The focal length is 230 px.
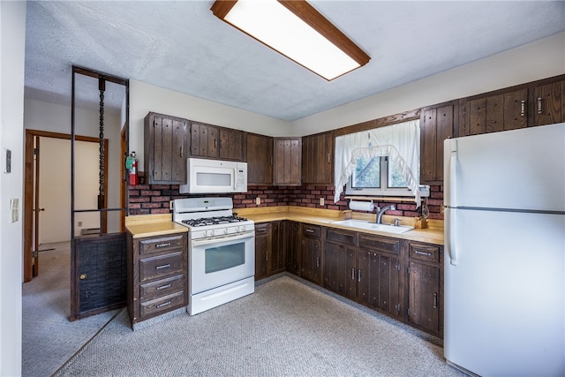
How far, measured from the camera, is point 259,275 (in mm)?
3098

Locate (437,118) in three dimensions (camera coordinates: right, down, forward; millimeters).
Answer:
(1517, -683, 2256)

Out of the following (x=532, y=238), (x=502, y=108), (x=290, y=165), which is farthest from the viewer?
(x=290, y=165)

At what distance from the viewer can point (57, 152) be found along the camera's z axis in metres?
4.90

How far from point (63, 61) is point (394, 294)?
3905 mm

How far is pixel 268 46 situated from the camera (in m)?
1.80

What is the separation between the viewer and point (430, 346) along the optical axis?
1973 mm

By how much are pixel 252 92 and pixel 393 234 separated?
7.65 ft

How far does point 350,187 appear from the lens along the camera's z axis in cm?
334

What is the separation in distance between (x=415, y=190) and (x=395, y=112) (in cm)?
99

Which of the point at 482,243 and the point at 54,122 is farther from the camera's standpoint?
the point at 54,122

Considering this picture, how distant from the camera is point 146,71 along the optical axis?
7.98 feet

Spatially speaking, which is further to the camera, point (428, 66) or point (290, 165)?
point (290, 165)

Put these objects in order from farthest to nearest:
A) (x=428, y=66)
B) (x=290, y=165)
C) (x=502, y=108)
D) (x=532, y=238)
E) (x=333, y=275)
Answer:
1. (x=290, y=165)
2. (x=333, y=275)
3. (x=428, y=66)
4. (x=502, y=108)
5. (x=532, y=238)

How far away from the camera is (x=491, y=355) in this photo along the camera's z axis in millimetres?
1566

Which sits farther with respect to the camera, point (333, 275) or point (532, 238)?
point (333, 275)

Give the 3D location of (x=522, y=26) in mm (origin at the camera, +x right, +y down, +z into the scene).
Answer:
(1812, -1221, 1742)

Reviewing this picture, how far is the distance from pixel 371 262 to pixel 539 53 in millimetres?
2306

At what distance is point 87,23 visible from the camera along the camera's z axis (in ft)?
5.59

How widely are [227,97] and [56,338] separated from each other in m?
3.05

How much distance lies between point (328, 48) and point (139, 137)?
228 centimetres

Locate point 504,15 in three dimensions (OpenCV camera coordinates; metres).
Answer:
(1.56, -1.22, 1.62)

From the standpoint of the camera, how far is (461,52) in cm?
206
